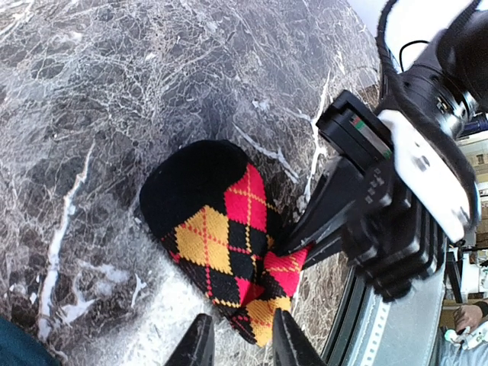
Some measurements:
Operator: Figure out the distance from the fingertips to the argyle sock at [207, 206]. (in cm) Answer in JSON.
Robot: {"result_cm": 6.4}
